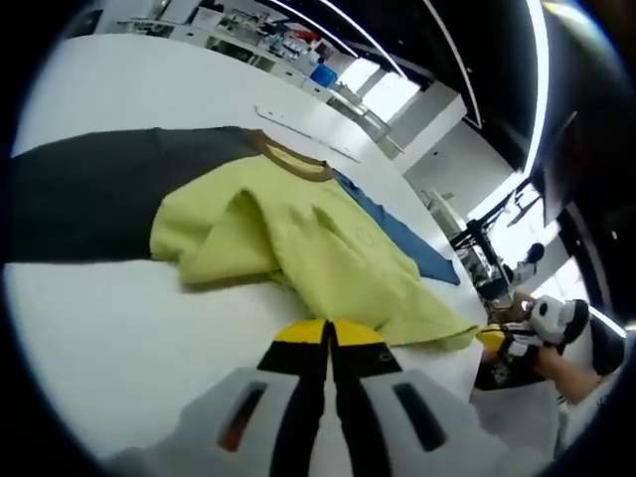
How do the thin pale strip at (298,123) and the spot at (272,158) compare, which is closer to the camera? Tell me briefly.
Answer:
The spot at (272,158) is closer to the camera.
How far is the brown collar at (288,159) from me, looking through this camera in mm? Tell me briefly.
Answer:
I'd estimate 270 millimeters.
distance camera the spot at (198,261)
[mm] Tell me briefly.
Answer:
I'd estimate 103 millimeters.
What is the true 3D distance from the thin pale strip at (298,123) to the brown collar at (288,159) in mm? Tell me briefly.
Answer:
The distance is about 201 millimeters.
